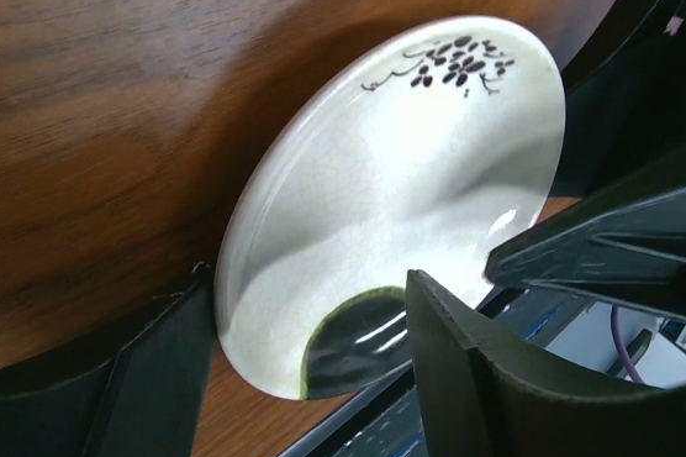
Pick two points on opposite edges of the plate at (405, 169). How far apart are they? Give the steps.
Real span: about 14.3 cm
Edges: (245, 380), (532, 34)
Apparent span = sqrt((532 - 245)^2 + (380 - 34)^2) = 450 px
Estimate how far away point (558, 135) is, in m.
0.190
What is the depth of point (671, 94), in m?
0.190
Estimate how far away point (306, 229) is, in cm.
15.5
